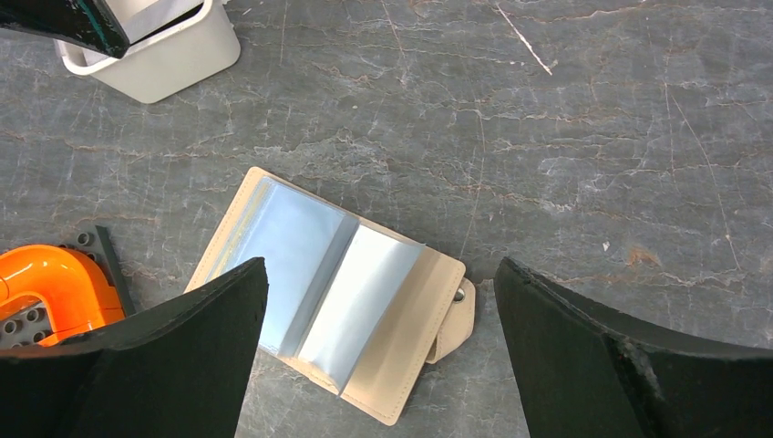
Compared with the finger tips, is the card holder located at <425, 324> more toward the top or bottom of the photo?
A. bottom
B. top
A

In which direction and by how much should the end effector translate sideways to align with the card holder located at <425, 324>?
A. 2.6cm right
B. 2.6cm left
A

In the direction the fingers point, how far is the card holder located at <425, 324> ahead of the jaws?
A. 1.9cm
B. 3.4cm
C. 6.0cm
A

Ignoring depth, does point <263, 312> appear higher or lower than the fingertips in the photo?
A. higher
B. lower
B

